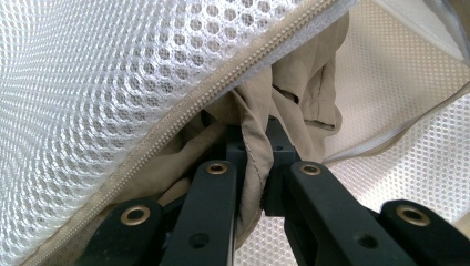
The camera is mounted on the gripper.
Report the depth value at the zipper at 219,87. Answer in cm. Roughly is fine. Close to 7 centimetres.
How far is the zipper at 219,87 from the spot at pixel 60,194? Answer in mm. Looks like 75 millimetres.
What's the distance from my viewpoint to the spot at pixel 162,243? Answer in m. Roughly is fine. Somewhere near 0.06 metres.
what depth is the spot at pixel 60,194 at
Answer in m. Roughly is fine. Its depth is about 0.09 metres.
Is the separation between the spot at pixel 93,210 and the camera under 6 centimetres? Nope
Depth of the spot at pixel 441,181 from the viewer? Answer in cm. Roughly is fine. Roughly 19 centimetres.
